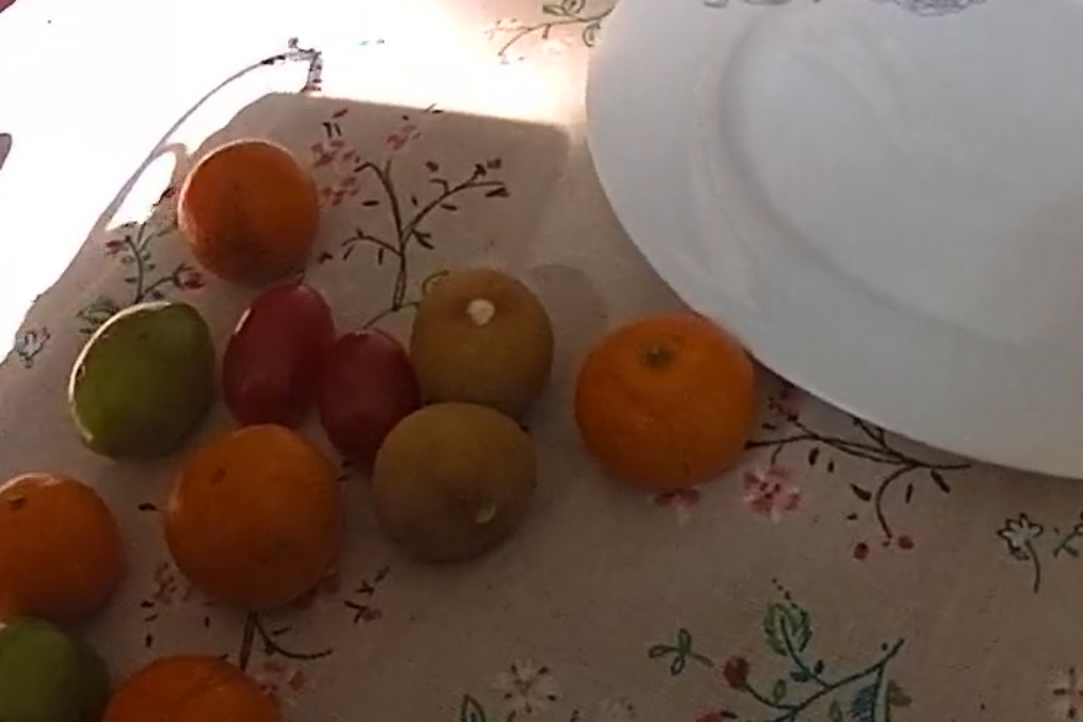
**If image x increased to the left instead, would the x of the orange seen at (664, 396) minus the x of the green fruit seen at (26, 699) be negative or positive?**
negative

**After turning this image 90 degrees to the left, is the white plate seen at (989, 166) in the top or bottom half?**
top

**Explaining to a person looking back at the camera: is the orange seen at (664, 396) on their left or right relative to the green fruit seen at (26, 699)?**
left

